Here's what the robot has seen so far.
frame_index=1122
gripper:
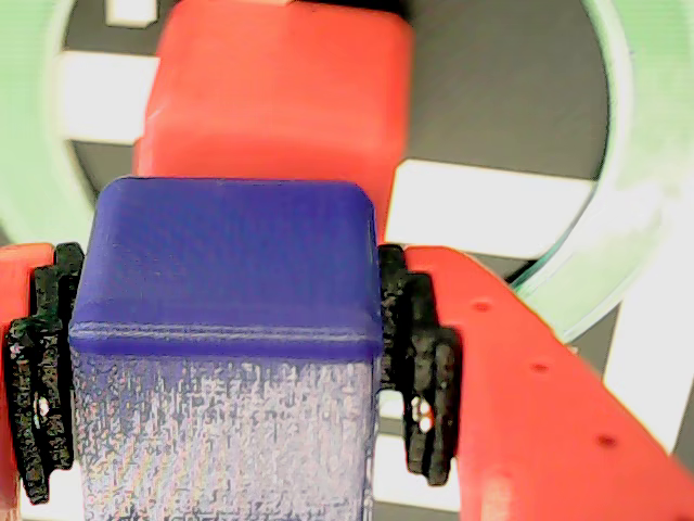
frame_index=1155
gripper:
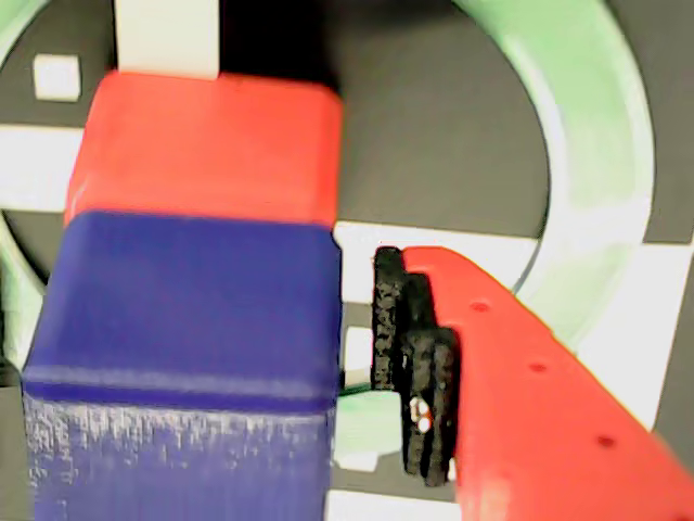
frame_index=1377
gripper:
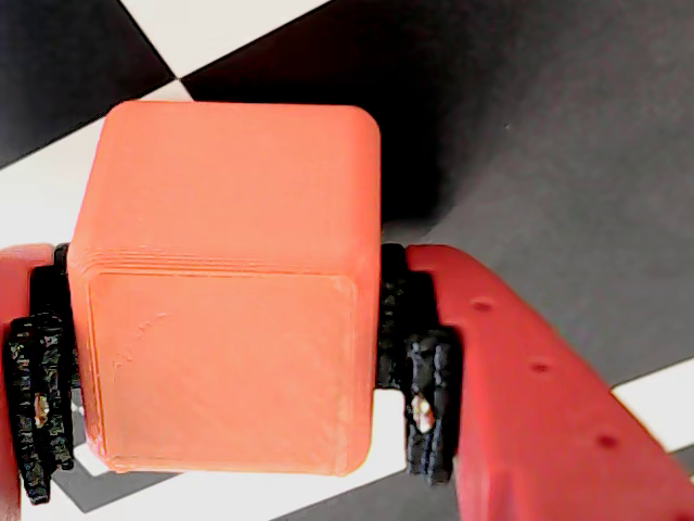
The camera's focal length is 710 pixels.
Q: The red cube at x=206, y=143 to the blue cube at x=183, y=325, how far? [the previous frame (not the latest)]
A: 48 mm.
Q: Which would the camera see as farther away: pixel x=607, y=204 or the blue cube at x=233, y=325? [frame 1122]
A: Pixel x=607, y=204.
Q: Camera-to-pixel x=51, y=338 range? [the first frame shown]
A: 103 mm.
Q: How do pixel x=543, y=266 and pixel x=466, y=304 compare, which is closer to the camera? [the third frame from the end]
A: Pixel x=466, y=304.
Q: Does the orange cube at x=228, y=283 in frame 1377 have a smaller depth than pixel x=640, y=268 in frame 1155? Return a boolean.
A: True
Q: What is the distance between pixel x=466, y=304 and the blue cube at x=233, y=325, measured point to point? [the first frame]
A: 38 mm.
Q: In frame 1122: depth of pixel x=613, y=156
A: 180 mm.
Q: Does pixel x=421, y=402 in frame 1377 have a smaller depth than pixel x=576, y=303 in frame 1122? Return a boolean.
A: True
